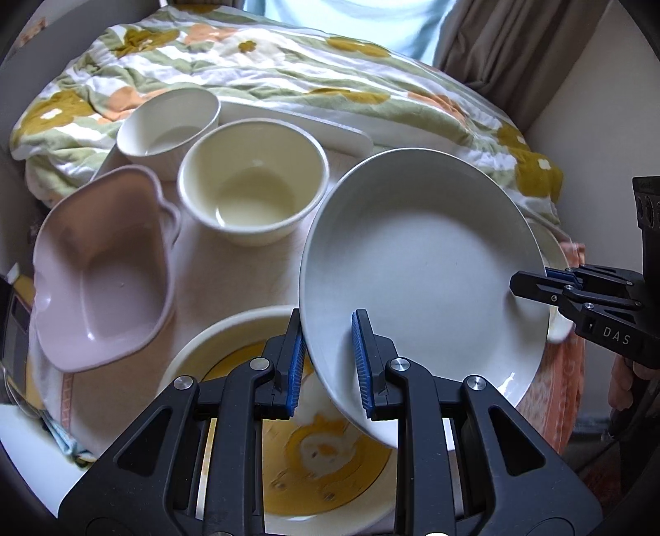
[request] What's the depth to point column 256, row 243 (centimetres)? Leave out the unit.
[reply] 19
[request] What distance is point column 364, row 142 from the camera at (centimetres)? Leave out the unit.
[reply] 26
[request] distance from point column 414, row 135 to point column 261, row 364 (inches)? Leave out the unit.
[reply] 24
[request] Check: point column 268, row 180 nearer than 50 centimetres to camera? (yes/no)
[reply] yes
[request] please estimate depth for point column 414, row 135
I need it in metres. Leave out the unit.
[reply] 0.55
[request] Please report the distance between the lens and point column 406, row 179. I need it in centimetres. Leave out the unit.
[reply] 15
